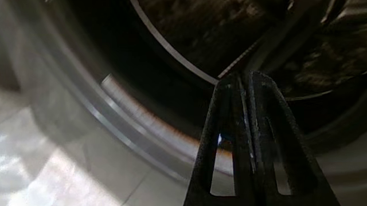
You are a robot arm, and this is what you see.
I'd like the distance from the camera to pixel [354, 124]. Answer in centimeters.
Seen from the camera, pixel [354, 124] lies at a depth of 31.5 centimeters.
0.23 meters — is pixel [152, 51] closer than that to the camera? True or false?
false
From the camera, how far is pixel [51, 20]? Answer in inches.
In this image, the depth of pixel [51, 20] is roughly 21.0 inches.
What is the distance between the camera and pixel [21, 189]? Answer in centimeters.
Along the camera's viewing axis, pixel [21, 189] is 78.3 centimeters out.
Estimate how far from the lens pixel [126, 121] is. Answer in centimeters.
Looking through the camera, pixel [126, 121] is about 54.6 centimeters away.
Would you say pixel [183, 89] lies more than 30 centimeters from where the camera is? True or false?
true
